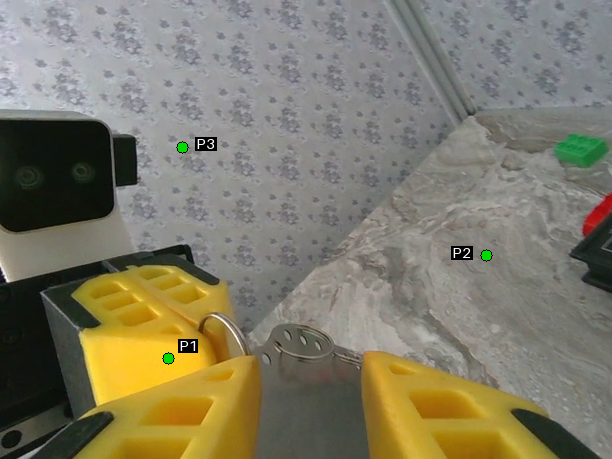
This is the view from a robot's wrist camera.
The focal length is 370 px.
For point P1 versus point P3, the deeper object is point P3.
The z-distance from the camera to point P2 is 46.8 centimeters.
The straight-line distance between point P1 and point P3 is 58.1 centimeters.
